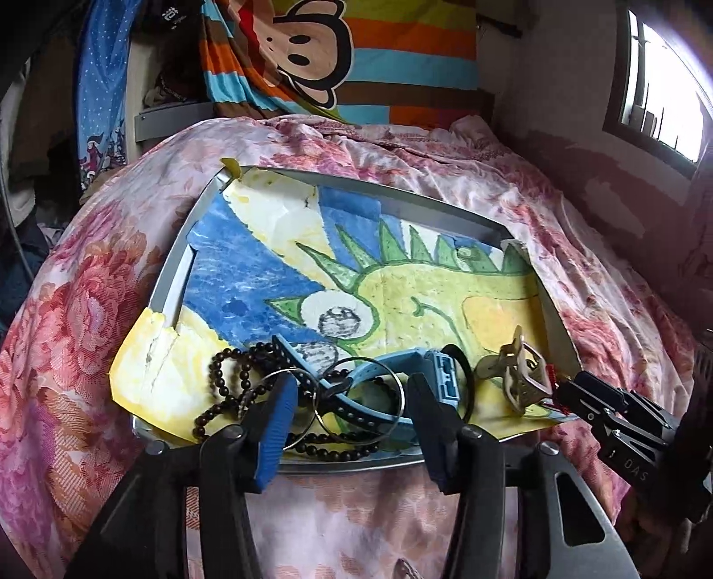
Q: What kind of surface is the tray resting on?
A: It is resting on what looks like a bed covered in pink floral fabric.
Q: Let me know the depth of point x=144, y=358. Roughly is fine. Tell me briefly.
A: Roughly 11 cm.
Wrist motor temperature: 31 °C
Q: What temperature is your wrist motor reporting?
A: 31 °C
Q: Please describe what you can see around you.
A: A shallow grey tray lined with a painting of a green spiky creature rests on pink floral fabric, holding black beads, metal rings, a light blue watch-like strap and a beige hair clip. Black gripper fingers reach in from the bottom, and another gripper is at the right. Behind are a colourful striped cloth with a cartoon face and a bright window.
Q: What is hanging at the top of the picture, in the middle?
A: It is a striped cloth with a cartoon monkey face on it.
